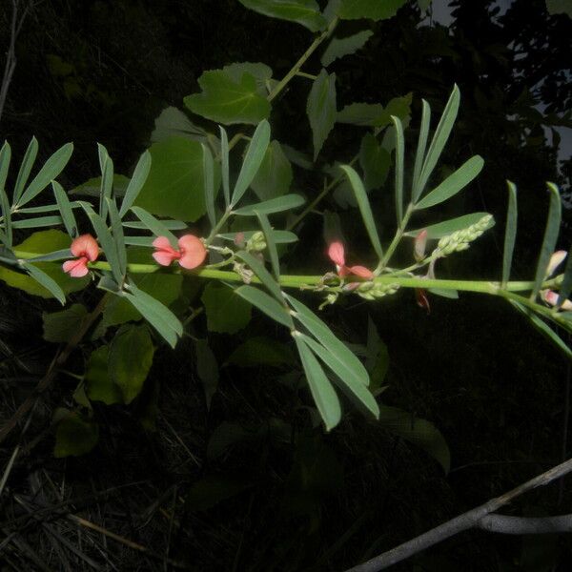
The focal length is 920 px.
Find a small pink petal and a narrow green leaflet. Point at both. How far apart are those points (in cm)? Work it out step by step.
Small pink petal: pixel (192, 252), depth ≈ 17.9 cm
Narrow green leaflet: pixel (548, 237), depth ≈ 15.8 cm
Offset across the image ≈ 6.3 cm
Depth offset = 17.9 − 15.8 = 2.1 cm
Total distance = √(offset across the image² + depth offset²) = √(6.3² + 2.1²) = 6.6 cm
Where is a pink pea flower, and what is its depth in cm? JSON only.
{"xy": [182, 255], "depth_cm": 18.1}
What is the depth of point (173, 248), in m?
0.18
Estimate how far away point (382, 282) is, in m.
0.18
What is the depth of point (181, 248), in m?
0.18
